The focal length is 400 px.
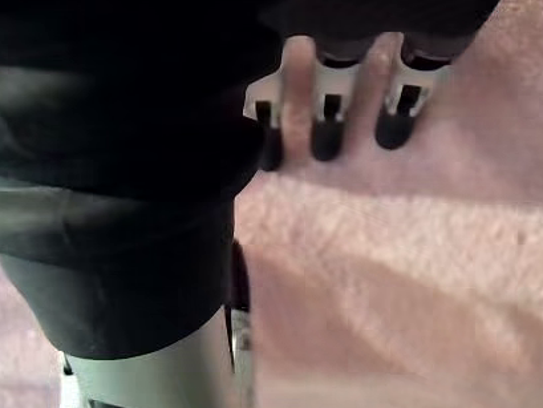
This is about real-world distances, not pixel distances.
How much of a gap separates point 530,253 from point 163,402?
7.86 inches

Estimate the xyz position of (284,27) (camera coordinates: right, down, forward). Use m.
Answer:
(0.002, -0.029, 0.064)

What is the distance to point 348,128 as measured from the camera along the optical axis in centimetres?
20.0

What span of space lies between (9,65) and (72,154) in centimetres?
1.2

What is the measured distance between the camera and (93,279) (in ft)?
0.208

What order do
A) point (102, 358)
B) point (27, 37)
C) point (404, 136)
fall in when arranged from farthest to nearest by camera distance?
point (404, 136) → point (102, 358) → point (27, 37)

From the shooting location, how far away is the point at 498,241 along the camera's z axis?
206 millimetres

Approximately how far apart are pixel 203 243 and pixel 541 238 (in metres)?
0.202

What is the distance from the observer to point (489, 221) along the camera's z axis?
206 mm

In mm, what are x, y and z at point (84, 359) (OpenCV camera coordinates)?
(-33, 28, 74)

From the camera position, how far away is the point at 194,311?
0.246 feet

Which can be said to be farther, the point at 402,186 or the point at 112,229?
the point at 402,186

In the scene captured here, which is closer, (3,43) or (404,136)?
(3,43)

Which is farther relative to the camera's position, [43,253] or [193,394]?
[193,394]

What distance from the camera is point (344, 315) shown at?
211mm

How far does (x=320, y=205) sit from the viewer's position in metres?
0.206

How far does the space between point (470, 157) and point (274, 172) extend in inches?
4.12

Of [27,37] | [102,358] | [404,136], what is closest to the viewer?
[27,37]

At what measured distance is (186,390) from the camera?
3.19 inches

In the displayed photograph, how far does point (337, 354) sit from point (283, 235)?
6.9 cm

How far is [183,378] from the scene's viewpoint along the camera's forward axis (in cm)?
8.0

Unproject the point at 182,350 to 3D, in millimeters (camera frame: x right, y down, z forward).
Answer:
(-16, 27, 77)

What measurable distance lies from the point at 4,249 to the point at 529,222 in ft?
0.738
